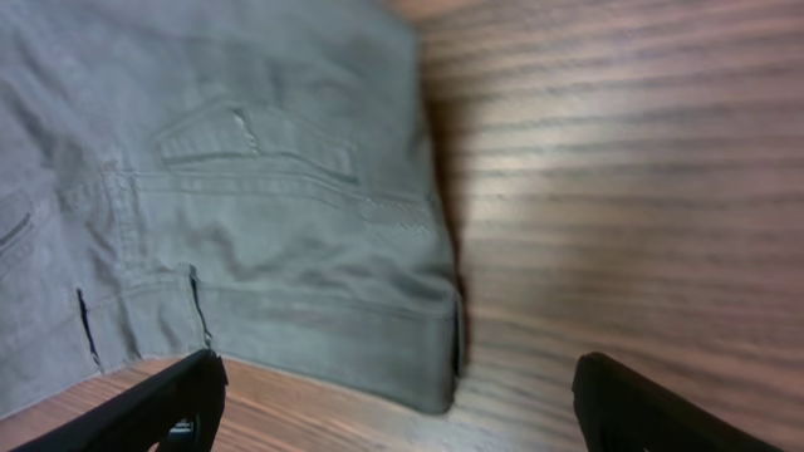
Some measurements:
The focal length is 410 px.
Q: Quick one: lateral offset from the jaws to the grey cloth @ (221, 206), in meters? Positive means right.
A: -0.091
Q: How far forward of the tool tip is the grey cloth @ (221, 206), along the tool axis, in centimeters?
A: 12.0
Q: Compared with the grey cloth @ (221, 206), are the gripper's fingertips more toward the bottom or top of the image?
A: bottom
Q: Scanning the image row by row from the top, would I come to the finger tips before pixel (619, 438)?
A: yes
